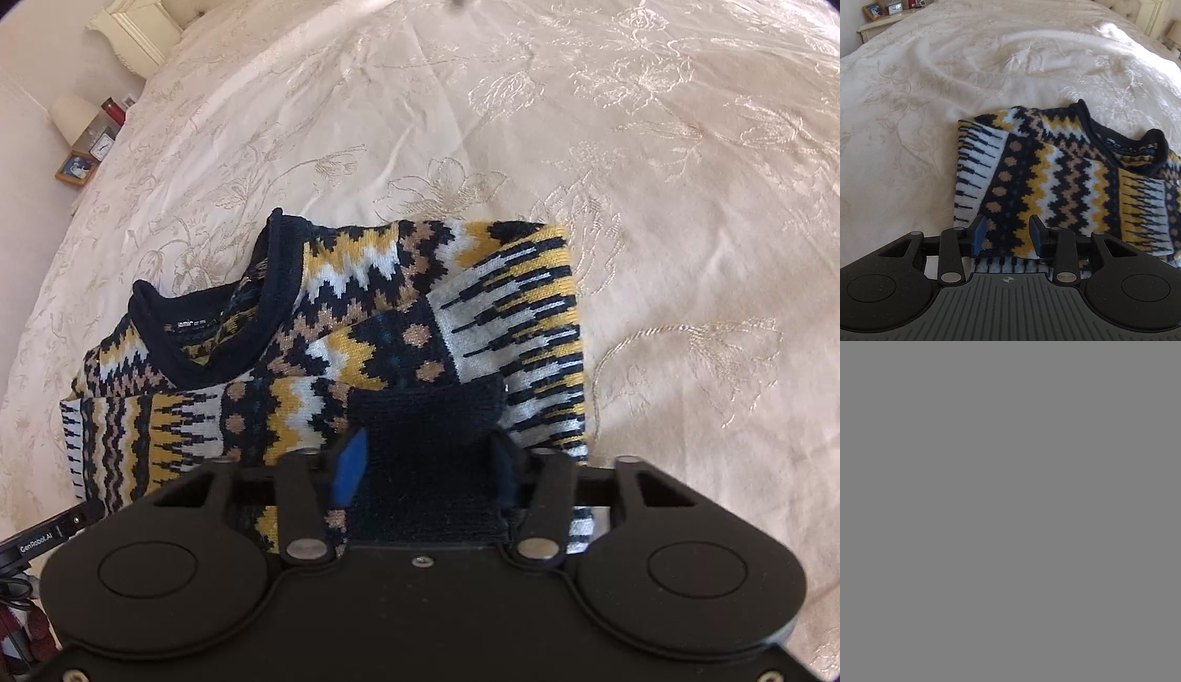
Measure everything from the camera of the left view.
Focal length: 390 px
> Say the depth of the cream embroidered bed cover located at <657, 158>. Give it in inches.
6.0 inches or so.
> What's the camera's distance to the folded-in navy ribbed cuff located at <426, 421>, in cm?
The camera is 14.5 centimeters from the folded-in navy ribbed cuff located at <426, 421>.
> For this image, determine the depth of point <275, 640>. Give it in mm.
Estimated at 37 millimeters.
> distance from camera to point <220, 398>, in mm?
193 millimeters.
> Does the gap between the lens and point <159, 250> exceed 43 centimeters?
No
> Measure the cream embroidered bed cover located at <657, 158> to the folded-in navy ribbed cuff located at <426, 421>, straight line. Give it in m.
About 0.167 meters, straight-line.
